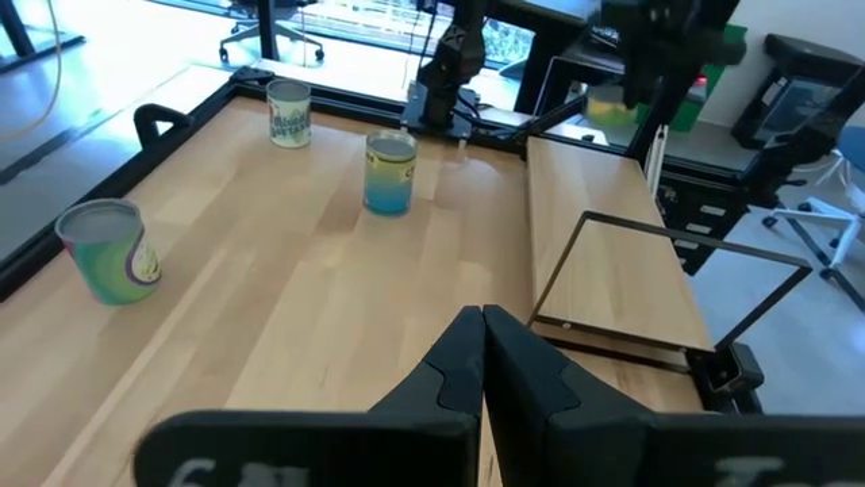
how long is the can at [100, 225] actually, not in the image 10.2 cm
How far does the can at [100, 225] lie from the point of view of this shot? 40.1 cm
